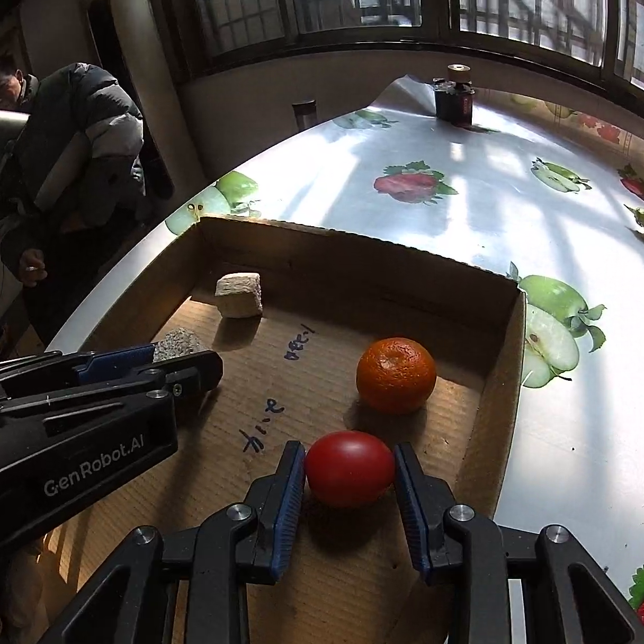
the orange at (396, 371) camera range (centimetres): 12.5
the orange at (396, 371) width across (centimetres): 3.2
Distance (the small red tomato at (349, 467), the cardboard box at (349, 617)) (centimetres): 6.5
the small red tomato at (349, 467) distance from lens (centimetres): 10.3
